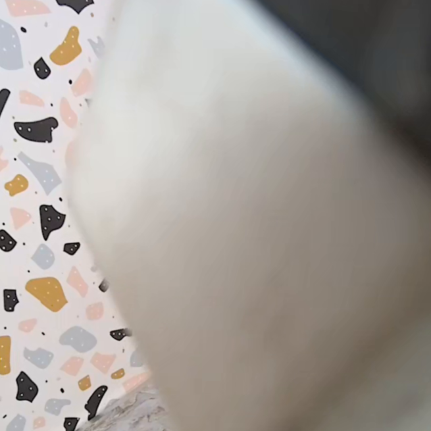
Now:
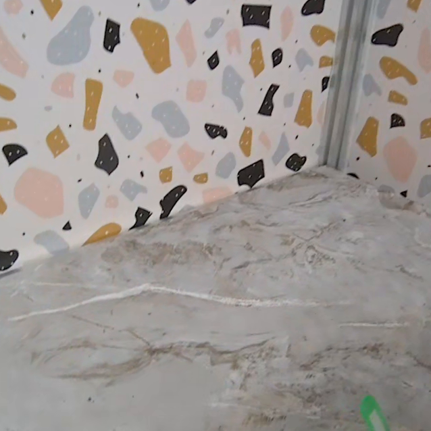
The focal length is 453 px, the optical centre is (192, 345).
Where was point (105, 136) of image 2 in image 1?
[21, 373]
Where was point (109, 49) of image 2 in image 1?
[10, 309]
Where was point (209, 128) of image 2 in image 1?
[114, 334]
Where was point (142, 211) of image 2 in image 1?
[69, 420]
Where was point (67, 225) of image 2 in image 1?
out of view
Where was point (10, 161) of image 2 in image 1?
out of view
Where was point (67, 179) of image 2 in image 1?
out of view
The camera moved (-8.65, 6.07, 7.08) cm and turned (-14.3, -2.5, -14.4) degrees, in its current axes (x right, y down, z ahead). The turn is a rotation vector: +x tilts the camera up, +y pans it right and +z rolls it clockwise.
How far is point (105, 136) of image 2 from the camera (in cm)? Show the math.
In image 1: (21, 373)
Lens distortion: small, but non-square pixels can throw off triangulation
Depth ≈ 54.7 cm
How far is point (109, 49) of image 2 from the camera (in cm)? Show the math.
In image 1: (10, 309)
Lens distortion: small, but non-square pixels can throw off triangulation
Depth ≈ 50.2 cm
